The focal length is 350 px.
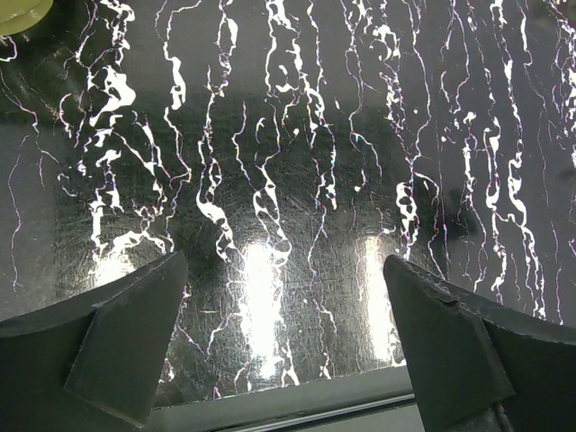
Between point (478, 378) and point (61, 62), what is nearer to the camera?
point (478, 378)

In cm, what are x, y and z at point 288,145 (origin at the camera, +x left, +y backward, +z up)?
(0.1, -36.6, 7.7)

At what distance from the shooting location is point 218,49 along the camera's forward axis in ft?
1.16

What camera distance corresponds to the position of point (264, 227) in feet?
1.15

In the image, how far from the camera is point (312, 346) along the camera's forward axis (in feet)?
1.16

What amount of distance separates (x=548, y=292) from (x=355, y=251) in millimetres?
285

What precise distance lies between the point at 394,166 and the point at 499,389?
1.155ft

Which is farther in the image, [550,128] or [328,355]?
[550,128]

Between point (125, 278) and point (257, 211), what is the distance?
0.24 metres

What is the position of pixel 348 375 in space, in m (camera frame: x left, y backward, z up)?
(-0.062, -0.363, -0.163)

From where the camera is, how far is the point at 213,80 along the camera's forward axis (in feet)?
1.14

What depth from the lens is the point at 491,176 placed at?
442 millimetres

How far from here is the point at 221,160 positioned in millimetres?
344

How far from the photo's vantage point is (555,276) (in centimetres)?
46.0

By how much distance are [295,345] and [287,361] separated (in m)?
0.02

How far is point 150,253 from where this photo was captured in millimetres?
318

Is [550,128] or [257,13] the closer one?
[257,13]

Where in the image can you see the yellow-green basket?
(18, 11)
